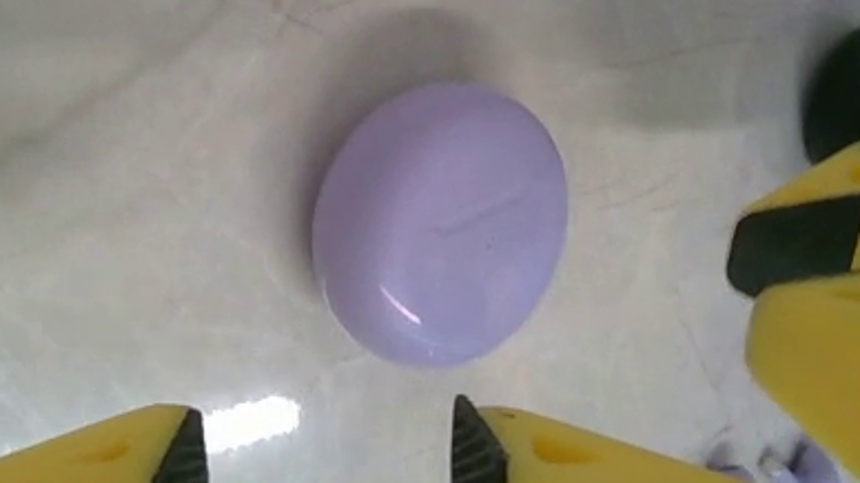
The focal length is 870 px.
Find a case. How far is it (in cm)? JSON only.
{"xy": [442, 224], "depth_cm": 13.7}
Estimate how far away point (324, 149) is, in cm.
14.8
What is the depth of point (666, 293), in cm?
21.2
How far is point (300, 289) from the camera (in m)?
0.15
